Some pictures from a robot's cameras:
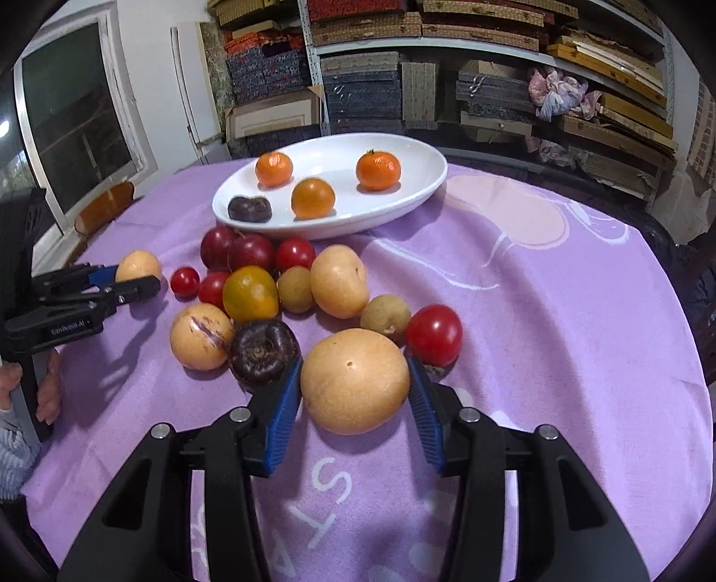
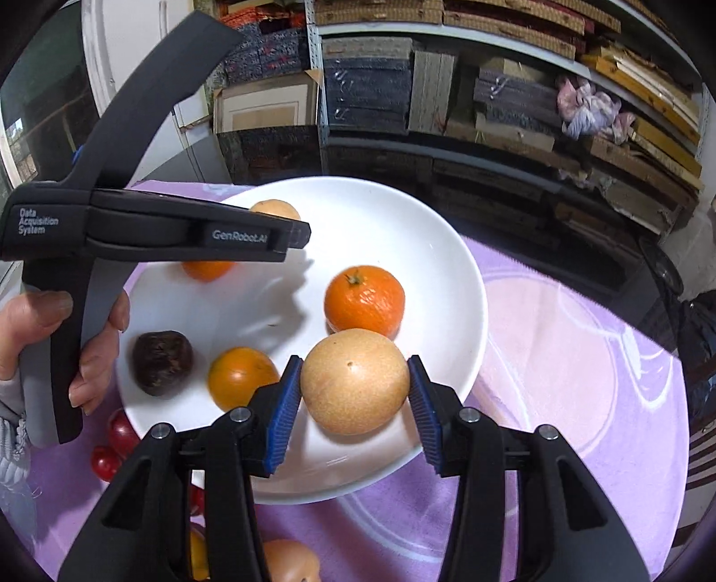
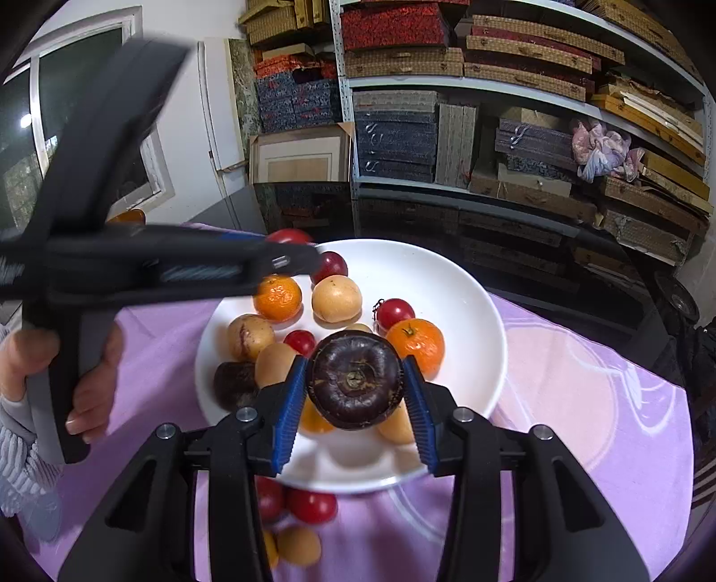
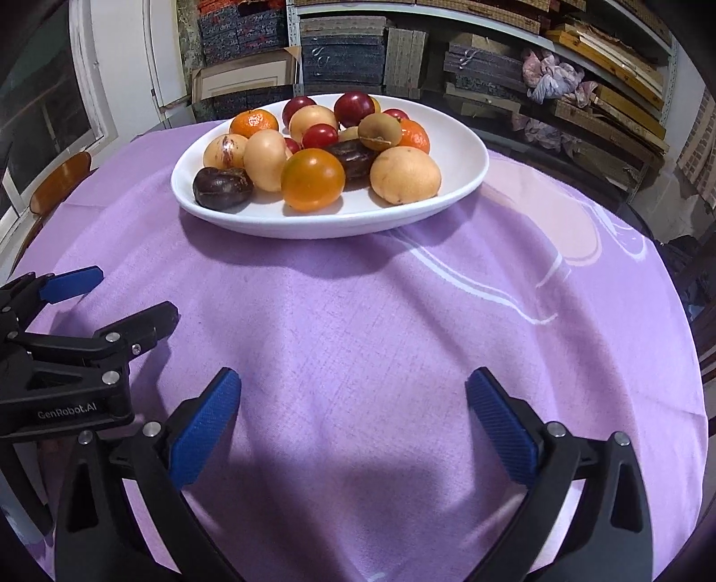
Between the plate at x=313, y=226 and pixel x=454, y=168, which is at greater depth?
It's pixel x=454, y=168.
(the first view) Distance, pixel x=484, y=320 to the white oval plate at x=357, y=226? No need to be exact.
Just about 11 centimeters.
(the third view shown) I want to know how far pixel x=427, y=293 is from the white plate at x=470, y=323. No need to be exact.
Just about 6 centimeters.
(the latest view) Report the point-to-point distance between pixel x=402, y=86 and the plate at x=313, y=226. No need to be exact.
Around 130 centimeters.
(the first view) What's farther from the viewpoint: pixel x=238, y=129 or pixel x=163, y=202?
Pixel x=238, y=129 sits farther back.
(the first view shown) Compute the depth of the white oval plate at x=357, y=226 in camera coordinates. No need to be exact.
Depth: 20 centimeters.
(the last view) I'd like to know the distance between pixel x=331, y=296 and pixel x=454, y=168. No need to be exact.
Just about 15 centimeters.
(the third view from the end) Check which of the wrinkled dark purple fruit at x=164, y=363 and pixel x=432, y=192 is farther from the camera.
Probably pixel x=432, y=192.
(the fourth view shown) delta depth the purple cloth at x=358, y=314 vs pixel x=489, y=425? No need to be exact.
It's 5 centimeters deeper.
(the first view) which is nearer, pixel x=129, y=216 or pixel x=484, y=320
Pixel x=484, y=320 sits closer.
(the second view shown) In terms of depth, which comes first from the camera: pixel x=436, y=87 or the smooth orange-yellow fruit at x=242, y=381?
Closer: the smooth orange-yellow fruit at x=242, y=381
